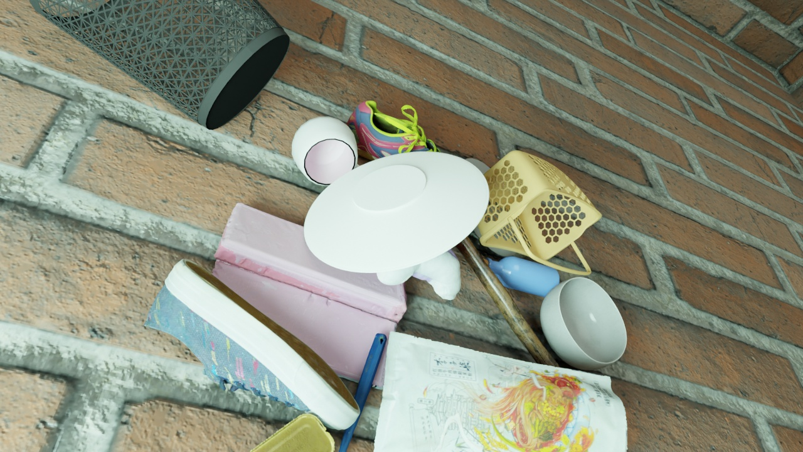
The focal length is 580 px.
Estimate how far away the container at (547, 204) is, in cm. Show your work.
Edges: (484, 175), (601, 214)
Real size ≈ 18.1 cm
Apparent size = √((601 - 484)² + (214 - 175)²) = 123 px
Distance = focal length · real size / apparent size = 580 · 18.1 / 123 = 85.3 cm
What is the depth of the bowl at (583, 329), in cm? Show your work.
Edges: (583, 277), (583, 370)
Real size ≈ 13.6 cm
Apparent size = 370 - 277 = 93 px
Distance = focal length · real size / apparent size = 580 · 13.6 / 93 = 84.8 cm
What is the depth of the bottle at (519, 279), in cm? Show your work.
Edges: (488, 263), (559, 282)
Real size ≈ 11.1 cm
Apparent size = √((559 - 488)² + (282 - 263)²) = 73 px
Distance = focal length · real size / apparent size = 580 · 11.1 / 73 = 88.2 cm
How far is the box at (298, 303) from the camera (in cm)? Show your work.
Edges: (224, 228), (395, 329)
Real size ≈ 23.1 cm
Apparent size = √((395 - 224)² + (329 - 228)²) = 199 px
Distance = focal length · real size / apparent size = 580 · 23.1 / 199 = 67.3 cm
